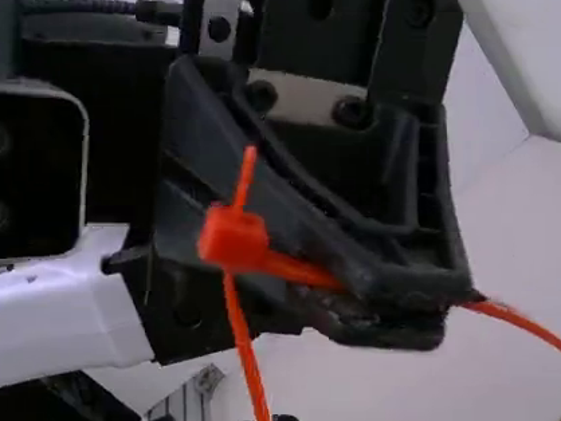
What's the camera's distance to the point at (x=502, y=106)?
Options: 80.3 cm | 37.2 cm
80.3 cm
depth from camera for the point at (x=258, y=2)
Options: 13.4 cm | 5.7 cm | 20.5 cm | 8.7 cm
13.4 cm
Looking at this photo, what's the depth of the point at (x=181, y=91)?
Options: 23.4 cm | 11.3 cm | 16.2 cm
11.3 cm
